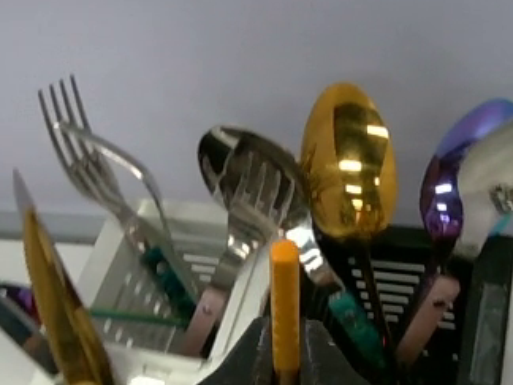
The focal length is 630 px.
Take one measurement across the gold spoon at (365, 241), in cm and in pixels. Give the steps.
Actual span ≈ 12.5 cm
Edges: (331, 86), (389, 347)
Apparent span = √((389 - 331)² + (347 - 86)²) = 267 px
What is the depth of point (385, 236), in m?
0.290
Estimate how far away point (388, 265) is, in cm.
29.6
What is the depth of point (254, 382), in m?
0.101
